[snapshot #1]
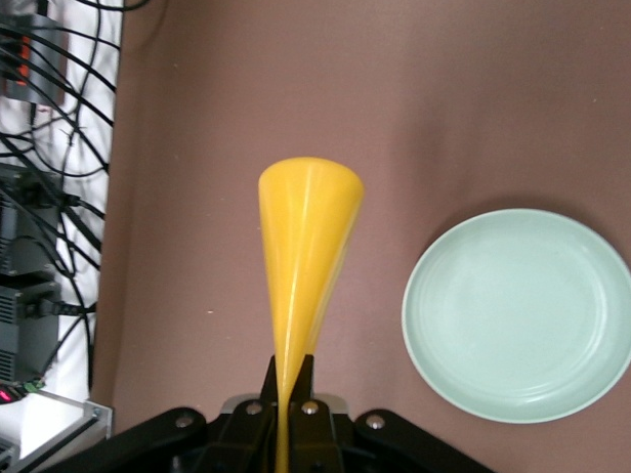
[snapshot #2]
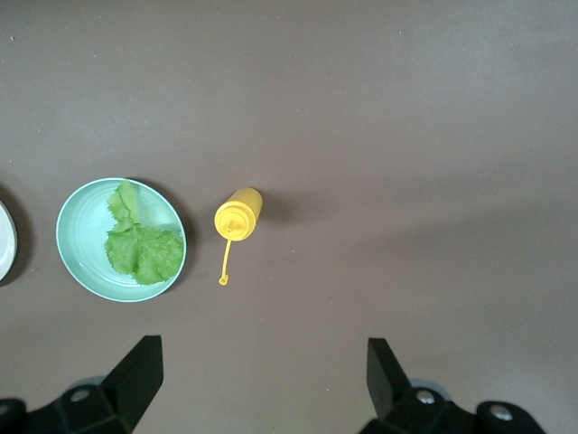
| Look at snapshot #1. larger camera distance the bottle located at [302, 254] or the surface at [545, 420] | surface at [545, 420] |
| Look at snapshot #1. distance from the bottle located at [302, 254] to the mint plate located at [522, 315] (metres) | 0.314 |
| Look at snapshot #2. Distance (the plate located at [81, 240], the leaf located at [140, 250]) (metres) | 0.098 |
